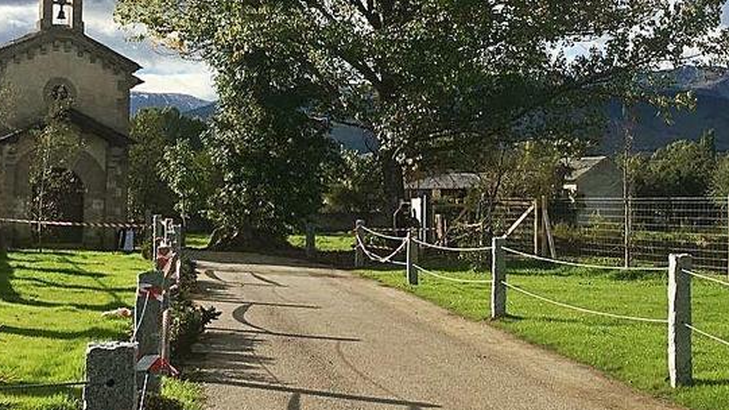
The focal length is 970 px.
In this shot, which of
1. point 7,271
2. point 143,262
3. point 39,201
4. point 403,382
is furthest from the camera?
point 39,201

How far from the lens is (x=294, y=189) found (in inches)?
1250

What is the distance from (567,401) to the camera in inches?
354

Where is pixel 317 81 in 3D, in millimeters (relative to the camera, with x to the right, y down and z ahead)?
(-1542, -4034, 31546)

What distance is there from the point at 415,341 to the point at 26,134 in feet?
83.8

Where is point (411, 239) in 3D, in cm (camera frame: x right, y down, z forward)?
(101, 73, 2084)

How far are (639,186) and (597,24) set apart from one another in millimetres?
37188

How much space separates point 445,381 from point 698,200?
14.8m

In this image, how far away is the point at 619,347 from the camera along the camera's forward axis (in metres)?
11.5

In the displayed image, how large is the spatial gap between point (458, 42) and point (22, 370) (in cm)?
1850

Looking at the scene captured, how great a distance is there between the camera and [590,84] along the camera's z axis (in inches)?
1177

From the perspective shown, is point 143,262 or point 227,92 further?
point 227,92

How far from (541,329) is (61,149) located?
936 inches

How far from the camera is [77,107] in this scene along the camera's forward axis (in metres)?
36.5

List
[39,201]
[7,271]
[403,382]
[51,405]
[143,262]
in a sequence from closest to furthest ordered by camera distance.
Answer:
[51,405] < [403,382] < [7,271] < [143,262] < [39,201]

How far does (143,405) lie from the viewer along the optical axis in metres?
7.12

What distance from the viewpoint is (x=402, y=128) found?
29.1m

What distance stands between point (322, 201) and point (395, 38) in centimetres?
824

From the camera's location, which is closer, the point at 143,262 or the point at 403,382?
the point at 403,382

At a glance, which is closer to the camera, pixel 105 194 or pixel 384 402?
pixel 384 402

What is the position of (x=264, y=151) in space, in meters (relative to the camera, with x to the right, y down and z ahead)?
(-3.28, -1.75, 31.81)

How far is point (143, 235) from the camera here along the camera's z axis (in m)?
35.9

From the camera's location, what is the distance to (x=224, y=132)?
3276 cm
